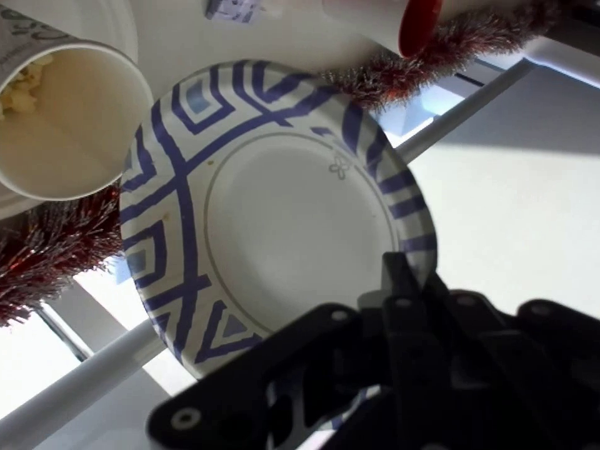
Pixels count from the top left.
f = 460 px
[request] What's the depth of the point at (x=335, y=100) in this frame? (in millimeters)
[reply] Approximately 151 mm
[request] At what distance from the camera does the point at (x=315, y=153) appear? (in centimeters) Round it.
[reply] Approximately 19 cm
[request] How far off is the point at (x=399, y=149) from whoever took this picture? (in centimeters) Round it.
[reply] Approximately 81 cm
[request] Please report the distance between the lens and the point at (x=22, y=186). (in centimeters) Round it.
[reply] Approximately 24 cm
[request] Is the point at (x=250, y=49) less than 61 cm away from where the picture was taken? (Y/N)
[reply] Y
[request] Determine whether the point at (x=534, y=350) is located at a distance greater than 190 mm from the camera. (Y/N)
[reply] N
